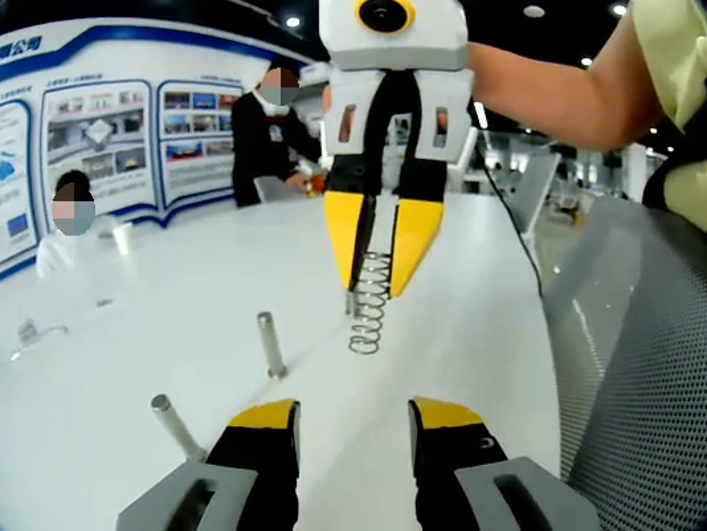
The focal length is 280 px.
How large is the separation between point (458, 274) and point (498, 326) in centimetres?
14.3

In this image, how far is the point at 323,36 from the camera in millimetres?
111

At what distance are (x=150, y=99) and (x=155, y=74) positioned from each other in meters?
0.23

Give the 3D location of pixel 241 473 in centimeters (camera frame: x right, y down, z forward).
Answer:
(-2.9, 5.4, 5.4)

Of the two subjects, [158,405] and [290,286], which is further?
[290,286]

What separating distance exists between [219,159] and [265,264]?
2.30 m

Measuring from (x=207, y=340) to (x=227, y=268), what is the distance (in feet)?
0.76

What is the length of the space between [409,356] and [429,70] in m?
0.22

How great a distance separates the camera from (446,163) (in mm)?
122

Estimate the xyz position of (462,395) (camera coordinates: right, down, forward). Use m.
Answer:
(0.082, 0.096, 0.183)

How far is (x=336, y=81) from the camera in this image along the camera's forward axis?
0.14 meters

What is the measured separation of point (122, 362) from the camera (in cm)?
20.7

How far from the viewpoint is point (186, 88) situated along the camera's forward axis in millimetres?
1722

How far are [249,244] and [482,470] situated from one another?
0.63 metres

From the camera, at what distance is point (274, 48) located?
240.0 centimetres

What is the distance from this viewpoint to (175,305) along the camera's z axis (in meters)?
0.33

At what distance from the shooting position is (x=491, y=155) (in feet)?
15.79

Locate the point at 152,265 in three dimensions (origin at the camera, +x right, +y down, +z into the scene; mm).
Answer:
(-441, -2, 505)

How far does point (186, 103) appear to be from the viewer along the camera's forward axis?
178.0 cm

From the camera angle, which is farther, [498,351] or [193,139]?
[193,139]

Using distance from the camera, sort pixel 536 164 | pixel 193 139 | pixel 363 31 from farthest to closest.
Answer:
pixel 193 139 → pixel 536 164 → pixel 363 31

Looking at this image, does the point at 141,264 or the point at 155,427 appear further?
the point at 141,264

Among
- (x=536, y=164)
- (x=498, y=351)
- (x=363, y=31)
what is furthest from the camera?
(x=536, y=164)
